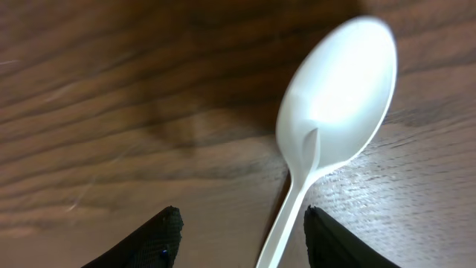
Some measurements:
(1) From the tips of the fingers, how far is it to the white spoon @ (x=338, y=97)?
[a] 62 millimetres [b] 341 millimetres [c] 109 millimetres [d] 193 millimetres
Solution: [a] 62 millimetres
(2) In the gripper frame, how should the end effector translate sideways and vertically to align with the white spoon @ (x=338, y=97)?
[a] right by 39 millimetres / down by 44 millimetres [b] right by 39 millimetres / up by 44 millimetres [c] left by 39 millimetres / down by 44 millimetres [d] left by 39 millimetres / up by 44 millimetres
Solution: [b] right by 39 millimetres / up by 44 millimetres
